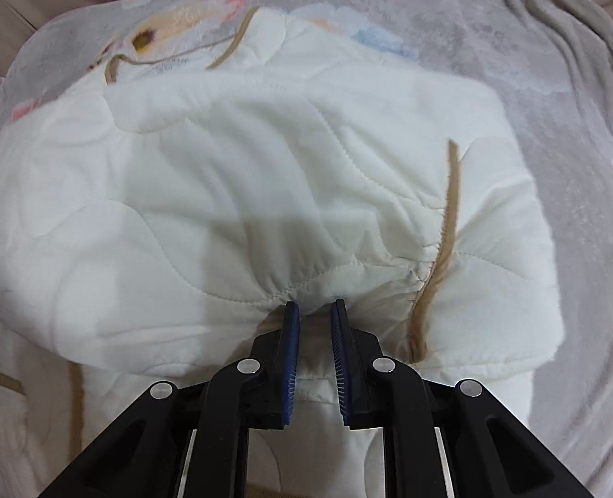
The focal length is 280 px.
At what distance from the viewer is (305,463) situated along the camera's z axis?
0.309 ft

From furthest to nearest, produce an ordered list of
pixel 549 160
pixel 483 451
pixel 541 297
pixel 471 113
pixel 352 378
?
pixel 549 160
pixel 471 113
pixel 541 297
pixel 352 378
pixel 483 451

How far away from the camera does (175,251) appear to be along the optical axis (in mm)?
112

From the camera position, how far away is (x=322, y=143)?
11.1cm

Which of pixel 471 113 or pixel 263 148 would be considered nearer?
pixel 263 148

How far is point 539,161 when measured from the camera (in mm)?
171

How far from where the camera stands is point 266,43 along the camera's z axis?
0.588 feet

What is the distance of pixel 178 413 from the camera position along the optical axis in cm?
6.1

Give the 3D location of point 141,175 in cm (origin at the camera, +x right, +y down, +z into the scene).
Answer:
(-7.6, -3.3, 11.2)

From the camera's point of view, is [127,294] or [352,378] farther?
[127,294]

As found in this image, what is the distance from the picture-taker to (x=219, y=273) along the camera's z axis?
0.369 ft

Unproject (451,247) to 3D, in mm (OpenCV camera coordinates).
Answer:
(62, 0, 111)

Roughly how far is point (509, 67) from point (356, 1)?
0.185m

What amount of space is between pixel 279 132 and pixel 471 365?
12.4 cm

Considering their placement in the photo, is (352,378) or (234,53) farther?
(234,53)

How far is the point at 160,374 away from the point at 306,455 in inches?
2.73

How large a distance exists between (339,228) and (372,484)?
0.369ft

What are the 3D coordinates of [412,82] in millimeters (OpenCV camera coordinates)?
(63, -99, 140)

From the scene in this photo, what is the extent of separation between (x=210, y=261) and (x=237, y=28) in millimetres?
252

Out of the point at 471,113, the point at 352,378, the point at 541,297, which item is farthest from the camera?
the point at 471,113

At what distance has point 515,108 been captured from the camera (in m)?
0.187

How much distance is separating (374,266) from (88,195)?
0.138 meters

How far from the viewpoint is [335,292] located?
0.113m
